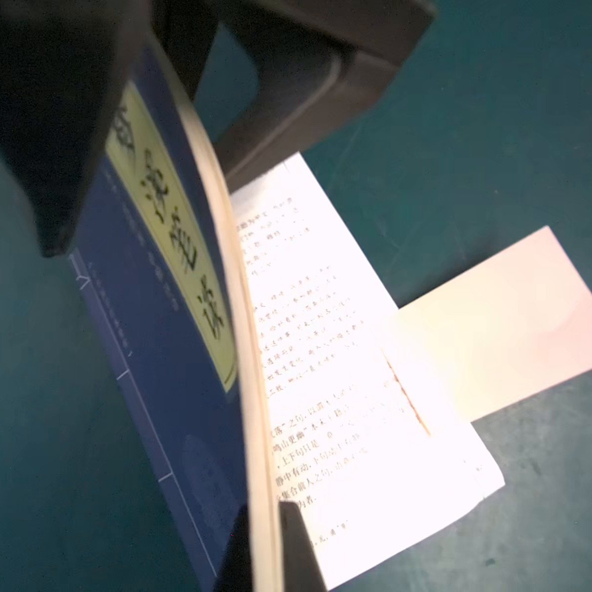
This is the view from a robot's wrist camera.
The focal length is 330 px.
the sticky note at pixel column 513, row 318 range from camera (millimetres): 140
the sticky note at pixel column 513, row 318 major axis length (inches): 3.3
